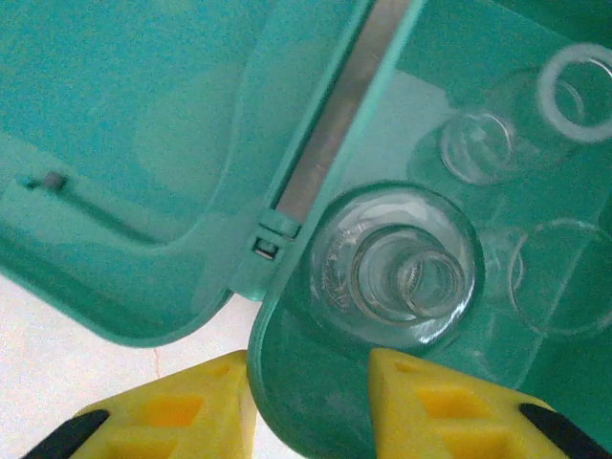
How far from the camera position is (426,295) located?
0.12 m

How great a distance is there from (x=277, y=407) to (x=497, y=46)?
217 mm

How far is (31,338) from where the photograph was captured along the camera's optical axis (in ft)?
0.66

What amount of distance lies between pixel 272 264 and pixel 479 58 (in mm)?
187

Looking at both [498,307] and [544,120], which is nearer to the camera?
[544,120]

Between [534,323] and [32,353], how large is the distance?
0.885 feet

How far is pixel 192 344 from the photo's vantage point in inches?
8.01

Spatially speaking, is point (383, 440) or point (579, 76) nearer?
point (383, 440)

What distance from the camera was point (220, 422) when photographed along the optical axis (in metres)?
0.06

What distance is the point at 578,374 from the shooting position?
0.602ft

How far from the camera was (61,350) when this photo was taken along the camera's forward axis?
0.20 meters

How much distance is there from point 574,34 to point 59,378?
336mm

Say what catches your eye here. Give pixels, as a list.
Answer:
- clear glass flask [406, 277]
- open teal case [311, 421]

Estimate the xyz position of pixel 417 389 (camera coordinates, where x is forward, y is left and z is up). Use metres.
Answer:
(0.070, -0.021, -0.030)

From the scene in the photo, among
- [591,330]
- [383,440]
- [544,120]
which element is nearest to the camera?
[383,440]

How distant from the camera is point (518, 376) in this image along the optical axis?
0.20 m

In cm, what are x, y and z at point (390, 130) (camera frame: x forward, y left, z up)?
(20.5, -4.6, 5.4)

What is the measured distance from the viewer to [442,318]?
0.12 metres
